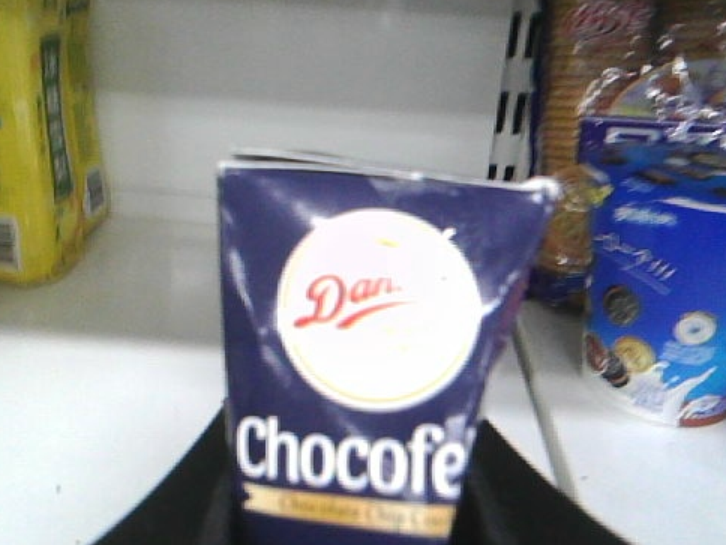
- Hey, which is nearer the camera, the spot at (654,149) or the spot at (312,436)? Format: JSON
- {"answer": "spot at (312,436)"}
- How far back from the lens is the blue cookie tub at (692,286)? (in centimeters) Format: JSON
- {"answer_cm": 30}
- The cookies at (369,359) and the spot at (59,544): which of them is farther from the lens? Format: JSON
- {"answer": "spot at (59,544)"}
